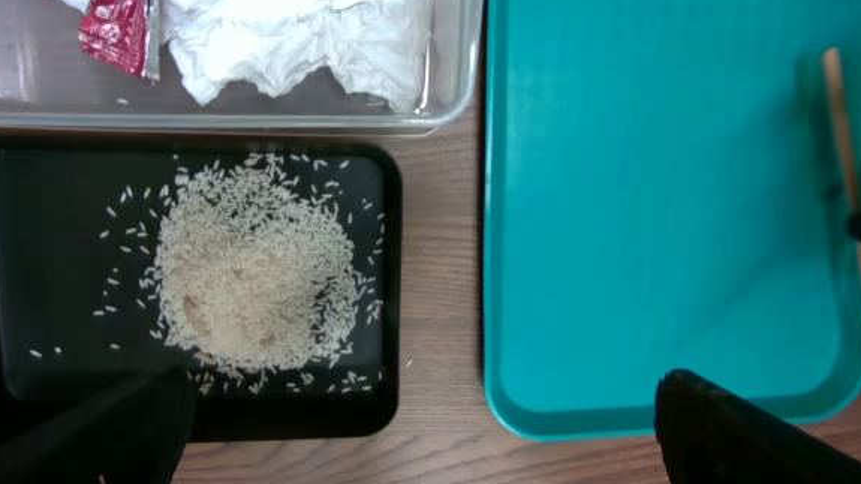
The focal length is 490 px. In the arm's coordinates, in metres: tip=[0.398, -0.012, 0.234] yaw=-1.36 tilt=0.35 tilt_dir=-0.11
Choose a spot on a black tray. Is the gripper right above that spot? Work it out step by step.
Black tray: pixel (51, 182)
Spot straight below the gripper: (385, 221)
Offset right in the image ≈ -0.210 m
Offset up in the image ≈ 0.027 m
Image right, in the arm's axes = (cos(yaw), sin(yaw)) = (cos(-1.36), sin(-1.36)) = (0.209, -0.978)
Image up, in the arm's axes = (-sin(yaw), cos(yaw)) = (0.978, 0.209)
Move = offset right * image right + offset up * image up = -0.210 * (0.209, -0.978) + 0.027 * (0.978, 0.209) = (-0.017, 0.211) m
Goal = tip + move = (0.398, -0.012) + (-0.017, 0.211) = (0.381, 0.199) m
Distance to move = sqrt((-0.017)^2 + 0.211^2) = 0.212 m
Lined up (within 0.02 m)? 0.212 >= 0.02, so no
